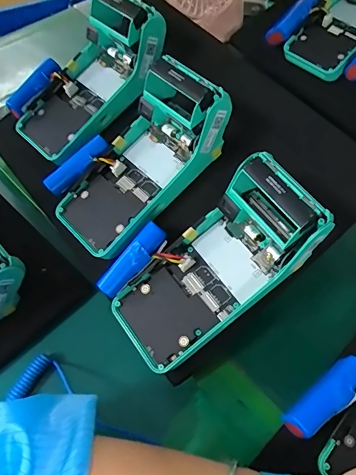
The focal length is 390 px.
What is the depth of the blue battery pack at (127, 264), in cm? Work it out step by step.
Edge pixels: (160, 228), (104, 293)
Physical size ≈ 6.7 cm
Apparent size = sqrt((160 - 104)^2 + (293 - 228)^2) = 86 px
Distance = focal length * physical size / apparent size = 390 * 6.7 / 86 = 30.4 cm
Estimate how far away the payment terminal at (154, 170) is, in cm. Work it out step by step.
Edge pixels: (208, 80), (91, 253)
Physical size ≈ 18.3 cm
Apparent size = sqrt((208 - 91)^2 + (253 - 80)^2) = 209 px
Distance = focal length * physical size / apparent size = 390 * 18.3 / 209 = 34.1 cm
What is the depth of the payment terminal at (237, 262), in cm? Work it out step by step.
Edge pixels: (302, 187), (139, 354)
Physical size ≈ 17.9 cm
Apparent size = sqrt((302 - 139)^2 + (354 - 187)^2) = 233 px
Distance = focal length * physical size / apparent size = 390 * 17.9 / 233 = 30.0 cm
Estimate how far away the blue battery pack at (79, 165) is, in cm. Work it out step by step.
Edge pixels: (49, 190), (105, 141)
Physical size ≈ 6.7 cm
Apparent size = sqrt((105 - 49)^2 + (190 - 141)^2) = 74 px
Distance = focal length * physical size / apparent size = 390 * 6.7 / 74 = 35.3 cm
